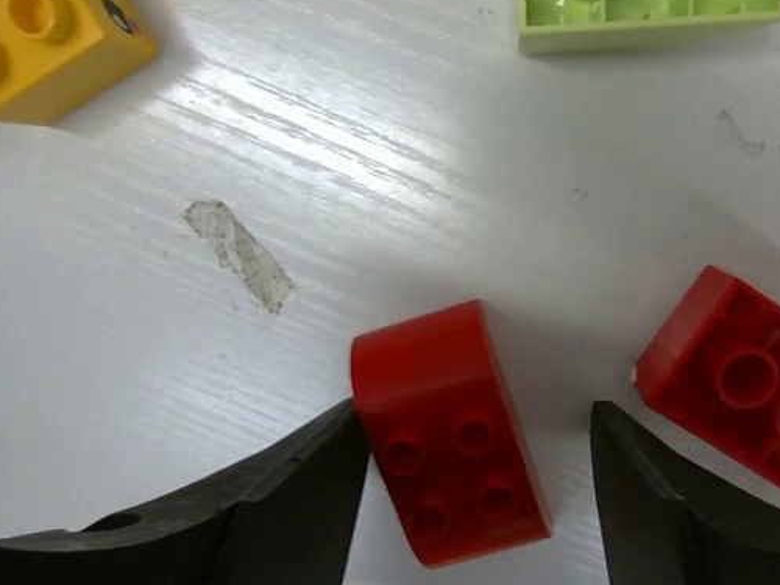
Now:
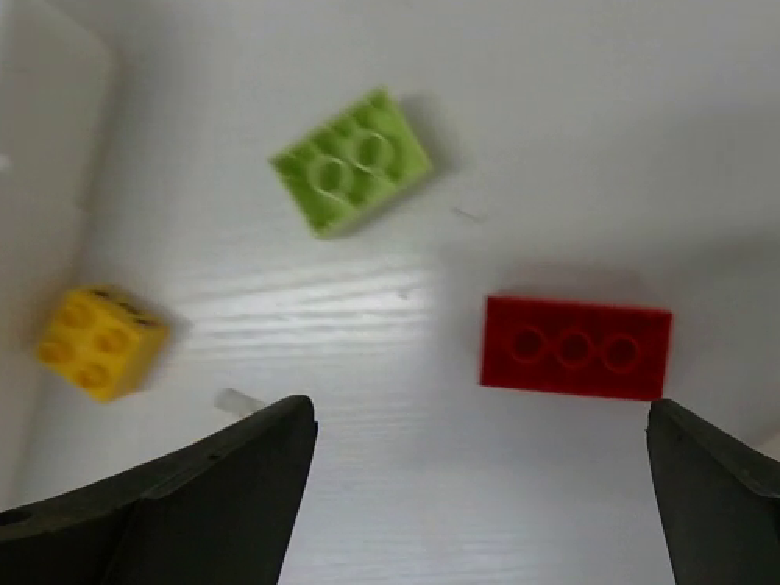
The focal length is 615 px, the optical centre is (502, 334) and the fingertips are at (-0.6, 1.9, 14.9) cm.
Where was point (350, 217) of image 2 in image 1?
[573, 26]
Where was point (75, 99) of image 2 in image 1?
out of view
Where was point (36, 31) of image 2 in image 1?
out of view
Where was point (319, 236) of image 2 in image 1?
[510, 28]
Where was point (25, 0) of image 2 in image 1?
out of view
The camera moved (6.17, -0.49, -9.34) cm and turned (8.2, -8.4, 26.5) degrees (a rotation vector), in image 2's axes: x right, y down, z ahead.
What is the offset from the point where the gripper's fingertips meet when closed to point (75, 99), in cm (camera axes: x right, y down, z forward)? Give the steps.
Same point in image 1: out of view, so can't triangulate
Estimated depth ≈ 20.5 cm
Right of the camera ≈ -14.5 cm
Down from the camera ≈ -8.0 cm
Offset = (right, down, depth) - fingertips = (-14.5, -8.0, 20.5) - (-0.6, 1.9, 14.9) = (-13.9, -9.9, 5.6) cm
Between the fingers? no
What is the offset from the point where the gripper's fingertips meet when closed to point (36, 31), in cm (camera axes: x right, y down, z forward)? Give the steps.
Same point in image 1: out of view, so can't triangulate
Estimated depth ≈ 18.0 cm
Right of the camera ≈ -13.8 cm
Down from the camera ≈ -9.0 cm
Offset = (right, down, depth) - fingertips = (-13.8, -9.0, 18.0) - (-0.6, 1.9, 14.9) = (-13.2, -10.9, 3.1) cm
Between the fingers? no
